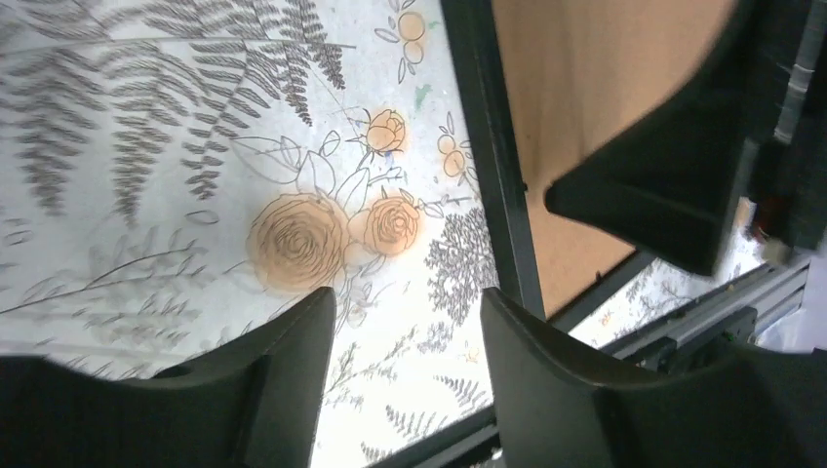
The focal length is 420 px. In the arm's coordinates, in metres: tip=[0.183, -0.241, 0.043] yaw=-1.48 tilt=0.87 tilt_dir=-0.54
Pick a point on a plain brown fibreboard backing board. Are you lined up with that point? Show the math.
Plain brown fibreboard backing board: pixel (601, 56)
Where the gripper would land, going straight down: (361, 268)
Gap right in the image ≈ 0.142 m
Gap up in the image ≈ 0.101 m
Image right, in the arm's axes = (cos(yaw), sin(yaw)) = (cos(-1.48), sin(-1.48)) = (0.091, -0.996)
Image up, in the arm's axes = (-sin(yaw), cos(yaw)) = (0.996, 0.091)
Move = gap right × image right + gap up × image up = 0.142 × (0.091, -0.996) + 0.101 × (0.996, 0.091) = (0.114, -0.132) m
Target = tip + move = (0.183, -0.241) + (0.114, -0.132) = (0.297, -0.373) m
Length of the move = √(0.114² + (-0.132)²) = 0.174 m
Lined up (within 0.02 m)? 0.174 ≥ 0.02, so no
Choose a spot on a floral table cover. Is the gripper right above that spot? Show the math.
Floral table cover: pixel (239, 171)
Where the gripper would land, going straight down: (361, 268)
Gap right in the image ≈ -0.046 m
Gap up in the image ≈ 0.042 m
Image right, in the arm's axes = (cos(yaw), sin(yaw)) = (cos(-1.48), sin(-1.48)) = (0.091, -0.996)
Image up, in the arm's axes = (-sin(yaw), cos(yaw)) = (0.996, 0.091)
Move = gap right × image right + gap up × image up = -0.046 × (0.091, -0.996) + 0.042 × (0.996, 0.091) = (0.038, 0.050) m
Target = tip + move = (0.183, -0.241) + (0.038, 0.050) = (0.221, -0.191) m
Length of the move = √(0.038² + 0.050²) = 0.063 m
Lined up (within 0.02 m)? 0.063 ≥ 0.02, so no
